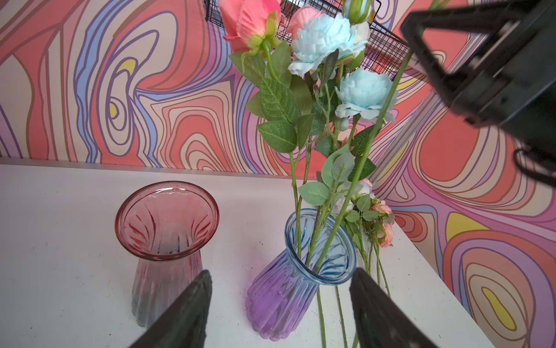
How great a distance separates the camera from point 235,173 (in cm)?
64.7

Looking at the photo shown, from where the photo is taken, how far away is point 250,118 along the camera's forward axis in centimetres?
56.3

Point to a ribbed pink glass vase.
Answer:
[166,223]

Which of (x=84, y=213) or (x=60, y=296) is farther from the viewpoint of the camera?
(x=84, y=213)

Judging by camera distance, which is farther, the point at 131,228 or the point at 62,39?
the point at 62,39

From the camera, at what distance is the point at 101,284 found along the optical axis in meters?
0.319

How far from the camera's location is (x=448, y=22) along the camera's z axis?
152 millimetres

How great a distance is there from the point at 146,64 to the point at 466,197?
0.939 meters

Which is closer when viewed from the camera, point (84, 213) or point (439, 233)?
point (84, 213)

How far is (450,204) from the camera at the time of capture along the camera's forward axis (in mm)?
646

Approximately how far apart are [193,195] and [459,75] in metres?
0.282

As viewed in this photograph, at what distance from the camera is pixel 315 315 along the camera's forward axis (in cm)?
39.7

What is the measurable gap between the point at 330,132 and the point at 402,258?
57.3cm

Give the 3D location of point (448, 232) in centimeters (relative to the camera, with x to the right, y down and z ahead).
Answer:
(56.1, 19.2, 64.5)

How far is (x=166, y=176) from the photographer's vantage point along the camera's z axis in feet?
1.730

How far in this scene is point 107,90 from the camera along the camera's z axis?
0.418 meters

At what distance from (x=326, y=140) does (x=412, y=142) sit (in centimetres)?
71.4

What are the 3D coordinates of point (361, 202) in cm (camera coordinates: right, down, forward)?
(25.9, 9.3, 61.9)
